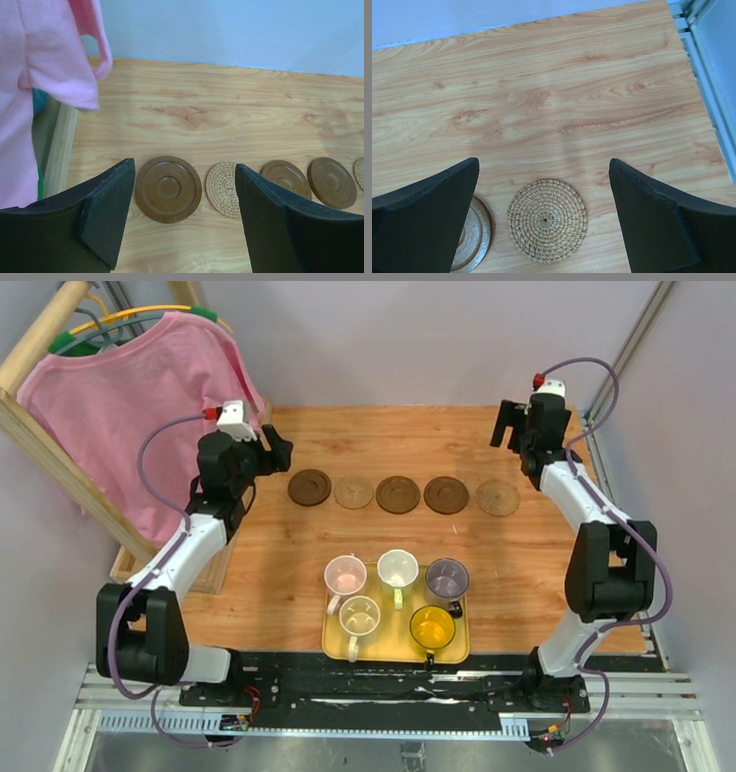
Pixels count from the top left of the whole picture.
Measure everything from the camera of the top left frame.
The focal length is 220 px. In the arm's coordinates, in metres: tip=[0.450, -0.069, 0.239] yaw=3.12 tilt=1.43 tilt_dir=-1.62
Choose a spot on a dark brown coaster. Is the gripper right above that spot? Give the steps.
Dark brown coaster: pixel (169, 189)
Spot straight below the gripper: (149, 226)
Gap right in the picture ≈ 0.025 m
Gap up in the picture ≈ 0.057 m
Picture right, in the arm's axes = (cos(yaw), sin(yaw)) = (cos(3.12), sin(3.12)) = (-1.000, 0.022)
Picture up, in the arm's axes = (-sin(yaw), cos(yaw)) = (-0.022, -1.000)
Move = gap right * picture right + gap up * picture up = 0.025 * (-1.000, 0.022) + 0.057 * (-0.022, -1.000) = (-0.026, -0.056) m
New position = tip + move = (0.450, -0.069) + (-0.026, -0.056) = (0.424, -0.125) m
Length of the move = sqrt((-0.026)^2 + (-0.056)^2) = 0.062 m
Lined up (within 0.02 m)? 0.062 >= 0.02, so no
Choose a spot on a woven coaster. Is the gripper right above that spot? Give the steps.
Woven coaster: pixel (223, 189)
Spot straight below the gripper: (149, 226)
Gap right in the picture ≈ 0.120 m
Gap up in the picture ≈ 0.068 m
Picture right, in the arm's axes = (cos(yaw), sin(yaw)) = (cos(3.12), sin(3.12)) = (-1.000, 0.022)
Picture up, in the arm's axes = (-sin(yaw), cos(yaw)) = (-0.022, -1.000)
Move = gap right * picture right + gap up * picture up = 0.120 * (-1.000, 0.022) + 0.068 * (-0.022, -1.000) = (-0.121, -0.065) m
New position = tip + move = (0.450, -0.069) + (-0.121, -0.065) = (0.329, -0.134) m
Length of the move = sqrt((-0.121)^2 + (-0.065)^2) = 0.137 m
Lined up (within 0.02 m)? 0.137 >= 0.02, so no
